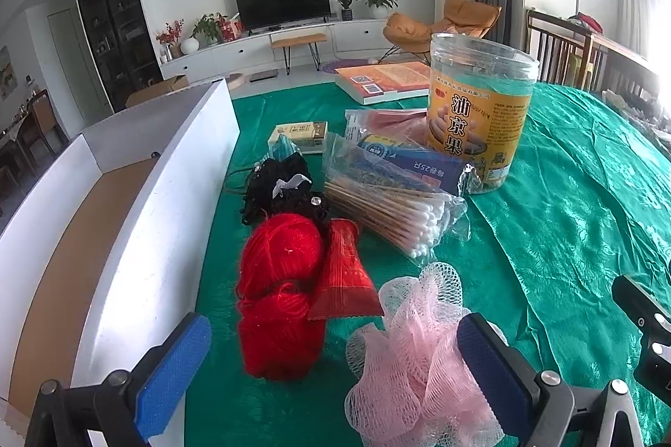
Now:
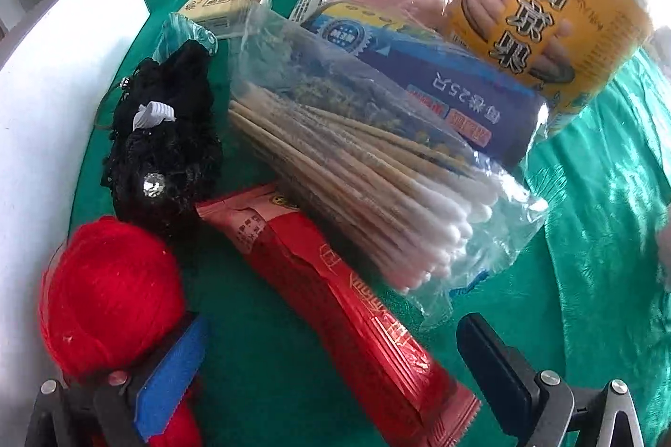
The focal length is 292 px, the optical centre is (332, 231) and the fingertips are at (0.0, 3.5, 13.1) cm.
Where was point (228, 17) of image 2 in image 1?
[306, 140]
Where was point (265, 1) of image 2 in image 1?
[326, 131]
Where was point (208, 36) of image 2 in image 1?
[299, 151]
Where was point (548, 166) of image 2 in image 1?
[495, 202]
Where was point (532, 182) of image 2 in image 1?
[483, 211]
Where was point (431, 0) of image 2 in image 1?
[418, 126]
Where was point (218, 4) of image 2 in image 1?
[299, 132]
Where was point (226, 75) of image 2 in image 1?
[320, 170]
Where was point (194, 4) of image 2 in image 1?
[283, 130]
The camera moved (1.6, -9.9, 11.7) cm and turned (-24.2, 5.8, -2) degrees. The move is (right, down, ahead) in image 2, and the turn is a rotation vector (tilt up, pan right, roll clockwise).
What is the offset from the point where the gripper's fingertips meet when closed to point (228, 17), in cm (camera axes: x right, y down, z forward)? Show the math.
In image 1: (306, 140)
Lens distortion: too large to triangulate
Depth: about 15.6 cm
Right of the camera: about -7.4 cm
Down from the camera: about -15.2 cm
From the fingertips = (right, down, depth) - fingertips = (-7.4, -15.2, 15.6) - (0.0, 3.5, 13.1) = (-7.4, -18.7, 2.5) cm
If I closed now, would that point be between the fingertips? no
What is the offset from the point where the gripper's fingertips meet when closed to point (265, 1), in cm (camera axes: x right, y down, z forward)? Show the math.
In image 1: (326, 131)
Lens distortion: too large to triangulate
Depth: about 16.6 cm
Right of the camera: about -5.1 cm
Down from the camera: about -17.5 cm
From the fingertips = (right, down, depth) - fingertips = (-5.1, -17.5, 16.6) - (0.0, 3.5, 13.1) = (-5.1, -21.0, 3.5) cm
If I closed now, would that point be between the fingertips? no
